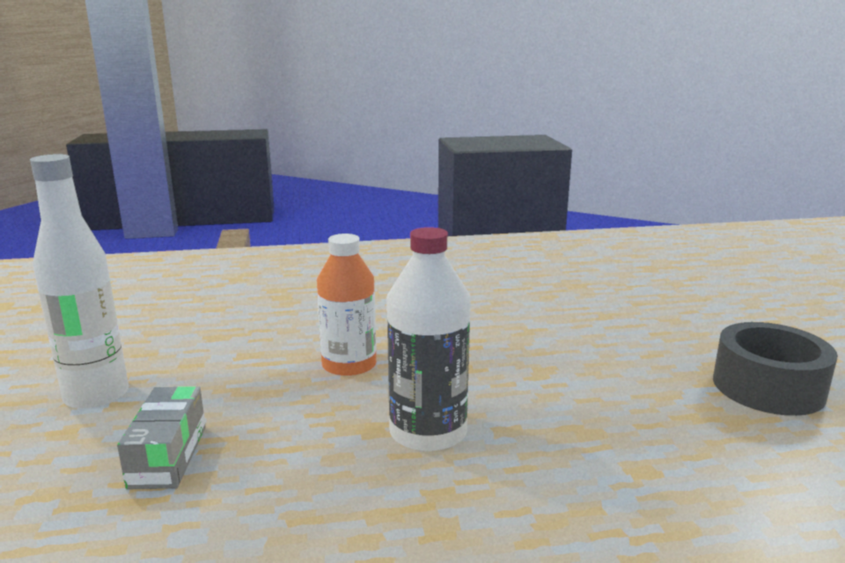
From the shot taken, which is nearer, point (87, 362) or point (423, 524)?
point (423, 524)

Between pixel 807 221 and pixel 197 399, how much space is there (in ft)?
3.570

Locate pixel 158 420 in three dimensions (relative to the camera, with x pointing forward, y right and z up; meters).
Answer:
(0.561, -0.212, -0.112)

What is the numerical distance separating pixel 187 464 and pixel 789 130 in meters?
3.201

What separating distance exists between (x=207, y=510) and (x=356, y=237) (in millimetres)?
290

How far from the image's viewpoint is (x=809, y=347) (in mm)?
687

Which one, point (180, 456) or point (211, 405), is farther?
point (211, 405)

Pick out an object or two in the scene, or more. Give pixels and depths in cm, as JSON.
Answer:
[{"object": "bottle", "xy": [428, 347], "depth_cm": 55.9}]

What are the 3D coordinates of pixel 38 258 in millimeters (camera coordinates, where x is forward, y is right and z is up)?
(612, -336, 20)

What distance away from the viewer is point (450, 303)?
554 millimetres

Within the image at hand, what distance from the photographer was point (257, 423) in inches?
24.97

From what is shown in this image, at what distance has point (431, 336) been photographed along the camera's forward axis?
0.556 metres

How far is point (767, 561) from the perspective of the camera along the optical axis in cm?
47.7

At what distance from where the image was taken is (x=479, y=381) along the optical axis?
70.5 cm

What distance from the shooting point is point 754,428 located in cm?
62.7

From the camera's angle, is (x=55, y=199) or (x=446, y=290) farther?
(x=55, y=199)

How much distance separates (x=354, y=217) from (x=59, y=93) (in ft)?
6.013

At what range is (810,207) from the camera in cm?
314.6
